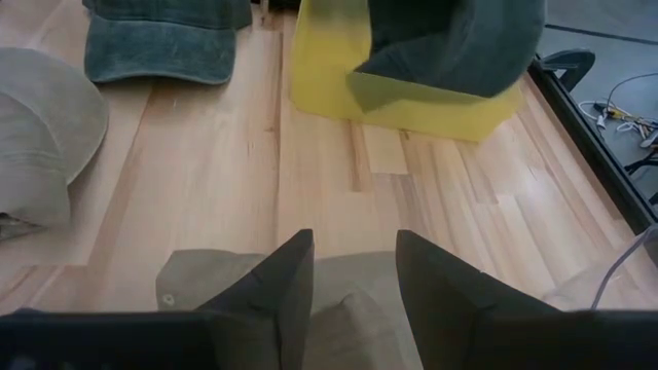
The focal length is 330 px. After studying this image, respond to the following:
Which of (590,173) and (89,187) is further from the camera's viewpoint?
(590,173)

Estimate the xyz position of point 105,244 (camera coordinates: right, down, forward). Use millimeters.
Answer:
(-169, 44, 252)

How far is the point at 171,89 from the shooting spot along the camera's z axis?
35.8cm

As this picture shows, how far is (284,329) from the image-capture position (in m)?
0.062

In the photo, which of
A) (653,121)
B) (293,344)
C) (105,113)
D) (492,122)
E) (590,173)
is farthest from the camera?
(653,121)

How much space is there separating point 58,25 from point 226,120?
0.244 metres

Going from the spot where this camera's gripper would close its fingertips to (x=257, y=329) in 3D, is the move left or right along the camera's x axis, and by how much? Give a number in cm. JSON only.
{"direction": "left", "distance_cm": 2.0}

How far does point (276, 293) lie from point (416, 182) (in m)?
0.302

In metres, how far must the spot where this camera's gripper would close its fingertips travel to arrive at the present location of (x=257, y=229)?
0.187

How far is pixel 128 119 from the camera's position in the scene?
0.324 metres

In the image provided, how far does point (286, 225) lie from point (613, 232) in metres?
0.353

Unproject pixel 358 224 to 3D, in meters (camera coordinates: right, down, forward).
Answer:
(0.029, 0.034, 0.304)

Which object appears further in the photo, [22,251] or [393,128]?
[393,128]

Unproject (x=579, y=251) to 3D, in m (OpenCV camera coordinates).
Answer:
(0.257, 0.065, 0.334)

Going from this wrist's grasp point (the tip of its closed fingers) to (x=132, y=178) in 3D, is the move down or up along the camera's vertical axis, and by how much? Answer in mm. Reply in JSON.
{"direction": "up", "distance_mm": 26}

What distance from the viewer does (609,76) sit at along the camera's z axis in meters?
2.396

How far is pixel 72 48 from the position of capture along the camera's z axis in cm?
36.6

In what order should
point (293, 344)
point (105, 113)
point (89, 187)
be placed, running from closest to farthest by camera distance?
1. point (293, 344)
2. point (89, 187)
3. point (105, 113)

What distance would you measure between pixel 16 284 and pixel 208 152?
16.8 centimetres

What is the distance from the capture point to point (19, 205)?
8.45 inches

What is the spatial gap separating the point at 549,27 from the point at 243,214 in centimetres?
336.4

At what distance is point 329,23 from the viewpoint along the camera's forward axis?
450 mm

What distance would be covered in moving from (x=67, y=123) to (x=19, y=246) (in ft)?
0.340

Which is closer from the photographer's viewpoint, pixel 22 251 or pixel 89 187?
pixel 22 251

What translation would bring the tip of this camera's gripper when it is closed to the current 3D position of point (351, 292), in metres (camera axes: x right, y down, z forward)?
(0.005, 0.048, 0.101)

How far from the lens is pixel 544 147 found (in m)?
0.422

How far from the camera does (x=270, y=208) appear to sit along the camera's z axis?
0.297 metres
